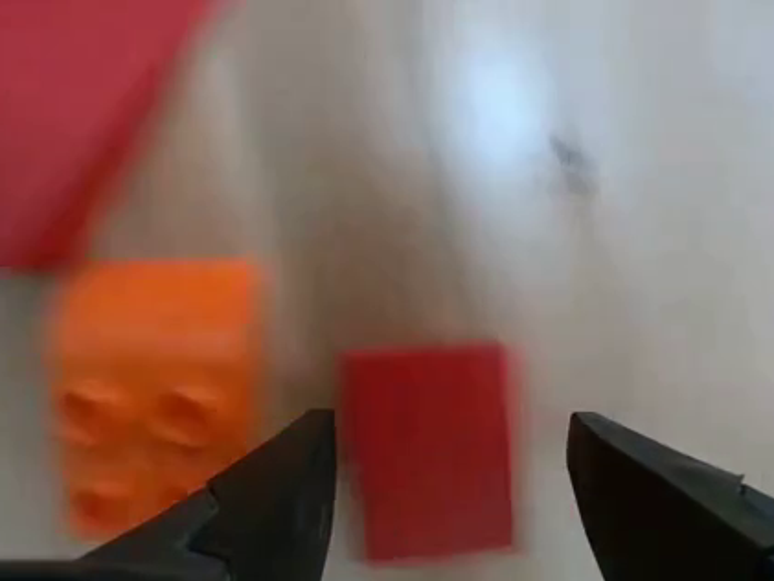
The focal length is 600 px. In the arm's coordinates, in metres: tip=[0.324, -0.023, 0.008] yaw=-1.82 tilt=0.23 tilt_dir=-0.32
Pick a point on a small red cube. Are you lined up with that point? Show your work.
Small red cube: at (427, 447)
Spot straight below the gripper: (460, 436)
Error right in the image ~ -0.006 m
Error up in the image ~ -0.001 m
Image right, in the arm's axes = (cos(yaw), sin(yaw)) = (cos(-1.82), sin(-1.82)) = (-0.247, -0.969)
Image up, in the arm's axes = (-sin(yaw), cos(yaw)) = (0.969, -0.247)
Move = error right * image right + error up * image up = -0.006 * (-0.247, -0.969) + (-0.001) * (0.969, -0.247) = (0.001, 0.006) m
New position = tip + move = (0.324, -0.023) + (0.001, 0.006) = (0.325, -0.017) m
Length of the move = sqrt(0.001**2 + 0.006**2) = 0.006 m
Lined up (within 0.02 m)? 0.006 < 0.02, so yes
